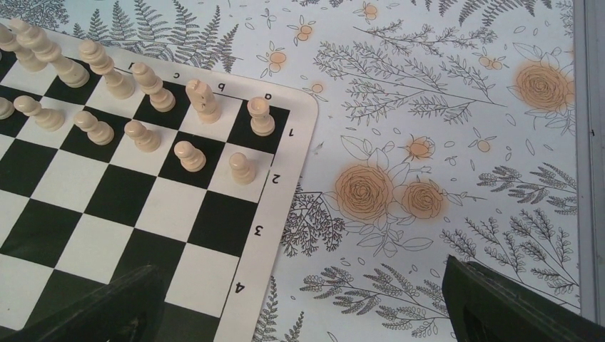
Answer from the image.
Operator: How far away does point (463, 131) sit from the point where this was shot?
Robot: Around 22.9 centimeters
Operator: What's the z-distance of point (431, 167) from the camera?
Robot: Around 21.9 centimeters
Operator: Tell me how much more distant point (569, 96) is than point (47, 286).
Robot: Around 5.2 centimeters
